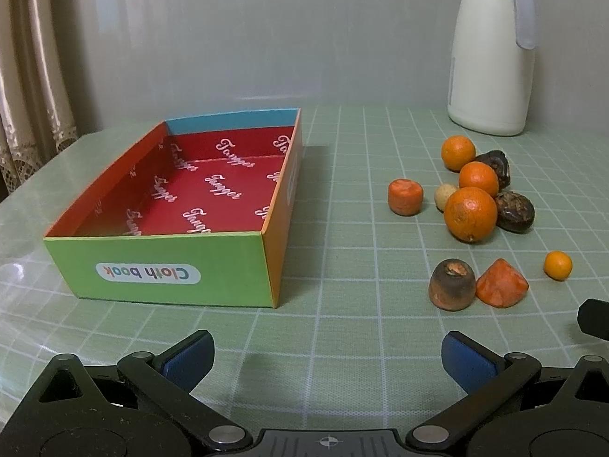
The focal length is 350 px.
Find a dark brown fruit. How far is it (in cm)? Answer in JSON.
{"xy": [451, 290], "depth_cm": 19.8}
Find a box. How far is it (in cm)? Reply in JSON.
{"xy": [185, 219], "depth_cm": 29.1}
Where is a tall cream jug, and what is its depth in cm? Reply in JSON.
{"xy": [496, 21], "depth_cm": 35.0}
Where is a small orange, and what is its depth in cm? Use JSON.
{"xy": [470, 213], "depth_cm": 23.8}
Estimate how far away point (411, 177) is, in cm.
35.0
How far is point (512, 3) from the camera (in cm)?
32.5
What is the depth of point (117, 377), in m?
0.081
